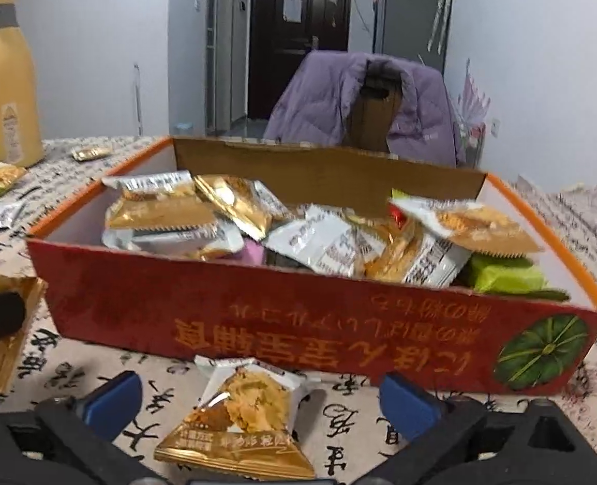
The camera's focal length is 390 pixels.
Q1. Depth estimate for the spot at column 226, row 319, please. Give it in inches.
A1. 7.0 inches

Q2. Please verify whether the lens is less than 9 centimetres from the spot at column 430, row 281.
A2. No

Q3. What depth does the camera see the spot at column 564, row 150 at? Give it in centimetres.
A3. 105.2 centimetres

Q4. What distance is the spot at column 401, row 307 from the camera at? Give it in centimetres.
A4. 16.5 centimetres

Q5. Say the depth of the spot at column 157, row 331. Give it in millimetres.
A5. 188 millimetres

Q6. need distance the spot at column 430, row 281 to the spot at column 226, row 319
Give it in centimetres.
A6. 10.5 centimetres

